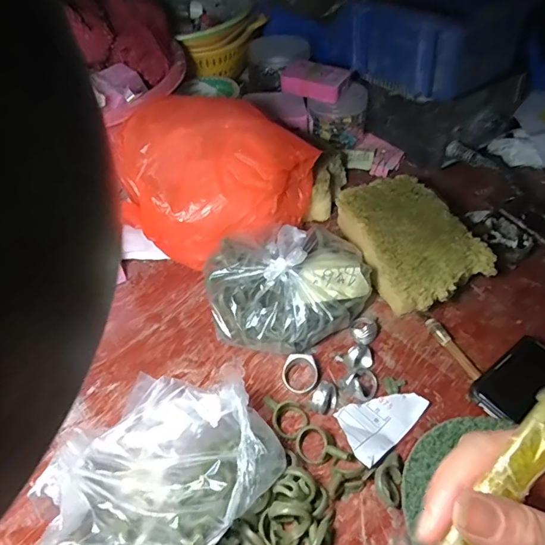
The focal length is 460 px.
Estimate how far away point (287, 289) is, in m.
0.35
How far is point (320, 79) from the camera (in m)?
0.53
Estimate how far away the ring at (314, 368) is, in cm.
35.4
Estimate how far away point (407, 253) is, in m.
0.41
